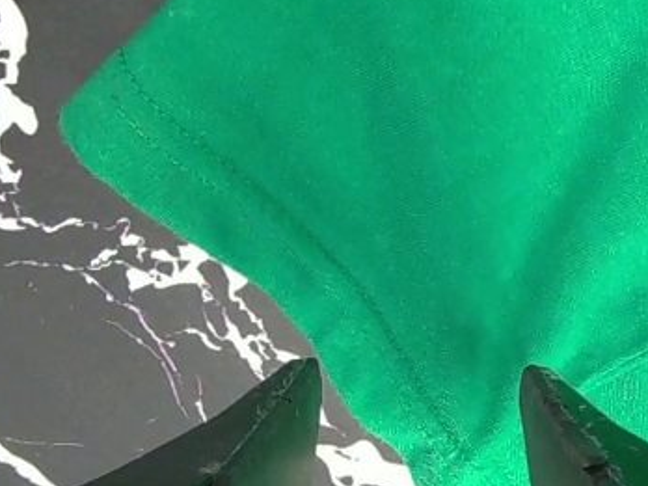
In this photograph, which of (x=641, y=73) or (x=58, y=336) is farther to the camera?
(x=58, y=336)

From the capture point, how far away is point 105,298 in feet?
0.624

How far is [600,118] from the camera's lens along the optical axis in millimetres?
141

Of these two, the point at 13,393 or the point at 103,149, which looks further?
the point at 13,393

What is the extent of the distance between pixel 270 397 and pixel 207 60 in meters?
0.067

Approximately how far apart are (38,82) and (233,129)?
4.7cm

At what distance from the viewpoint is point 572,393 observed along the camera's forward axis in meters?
0.120

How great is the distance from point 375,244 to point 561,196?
0.041m

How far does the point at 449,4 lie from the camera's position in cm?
13.6

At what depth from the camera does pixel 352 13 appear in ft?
0.456

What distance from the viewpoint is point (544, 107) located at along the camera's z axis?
0.142 m

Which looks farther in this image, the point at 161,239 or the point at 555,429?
the point at 161,239

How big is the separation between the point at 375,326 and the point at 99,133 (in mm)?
71

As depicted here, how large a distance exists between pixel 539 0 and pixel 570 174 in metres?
0.035

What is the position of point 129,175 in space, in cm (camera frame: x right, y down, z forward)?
(-3.9, -1.4, 15.8)

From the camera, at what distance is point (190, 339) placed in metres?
0.191

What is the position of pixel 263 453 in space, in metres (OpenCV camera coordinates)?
(-0.008, 0.030, 0.103)

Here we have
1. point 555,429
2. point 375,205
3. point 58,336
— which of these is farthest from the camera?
point 58,336

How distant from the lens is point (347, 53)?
0.143 m

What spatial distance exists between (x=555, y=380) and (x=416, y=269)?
0.044m

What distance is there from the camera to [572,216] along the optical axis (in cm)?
15.0

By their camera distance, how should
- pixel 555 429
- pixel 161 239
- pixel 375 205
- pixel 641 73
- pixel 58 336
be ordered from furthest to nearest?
pixel 58 336, pixel 161 239, pixel 375 205, pixel 641 73, pixel 555 429

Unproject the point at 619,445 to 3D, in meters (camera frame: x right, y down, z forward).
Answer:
(0.040, 0.028, 0.093)
